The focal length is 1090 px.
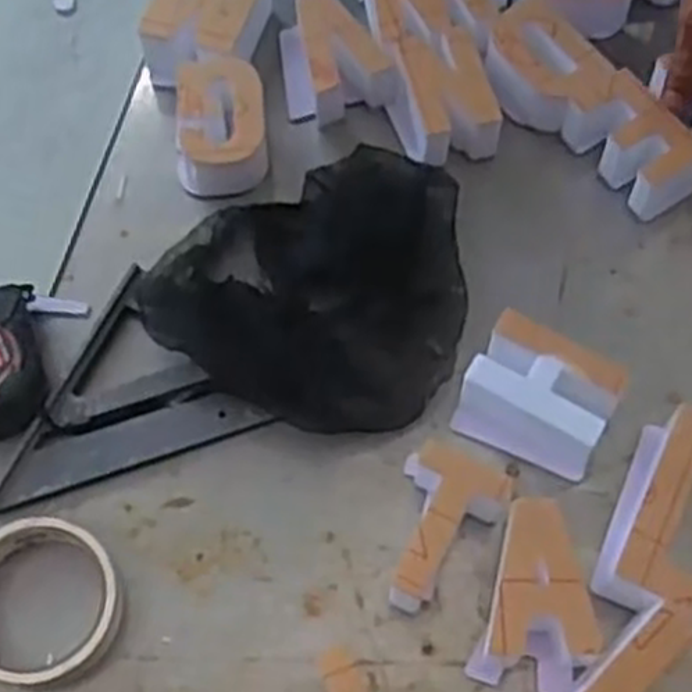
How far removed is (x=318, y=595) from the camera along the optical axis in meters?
0.63

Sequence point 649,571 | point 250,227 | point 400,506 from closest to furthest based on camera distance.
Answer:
point 649,571, point 400,506, point 250,227

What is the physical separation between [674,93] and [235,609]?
432mm

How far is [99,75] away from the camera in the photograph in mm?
791

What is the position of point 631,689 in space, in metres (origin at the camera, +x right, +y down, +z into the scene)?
(0.144, 0.174, 0.564)

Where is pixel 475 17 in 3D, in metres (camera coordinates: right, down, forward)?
(0.091, -0.231, 0.759)

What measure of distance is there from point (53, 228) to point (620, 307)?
15.00 inches

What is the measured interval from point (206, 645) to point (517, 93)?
42.2cm

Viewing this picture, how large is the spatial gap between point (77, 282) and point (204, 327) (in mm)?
105

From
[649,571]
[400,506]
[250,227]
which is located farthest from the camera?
[250,227]

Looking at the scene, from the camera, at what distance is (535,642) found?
616 millimetres

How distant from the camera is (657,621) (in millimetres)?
578

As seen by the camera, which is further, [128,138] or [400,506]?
[128,138]

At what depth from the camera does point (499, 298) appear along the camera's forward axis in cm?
70.6

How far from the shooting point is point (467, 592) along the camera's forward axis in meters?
0.63

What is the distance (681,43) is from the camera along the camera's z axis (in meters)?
0.71

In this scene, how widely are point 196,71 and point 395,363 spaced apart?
0.24 m

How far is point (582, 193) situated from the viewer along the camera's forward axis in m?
0.75

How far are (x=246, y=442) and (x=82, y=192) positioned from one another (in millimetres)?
214

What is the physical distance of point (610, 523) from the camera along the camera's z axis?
643mm

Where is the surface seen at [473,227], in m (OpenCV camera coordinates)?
(0.086, -0.080, 0.736)

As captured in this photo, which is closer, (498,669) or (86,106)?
(498,669)

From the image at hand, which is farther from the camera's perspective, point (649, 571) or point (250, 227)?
point (250, 227)
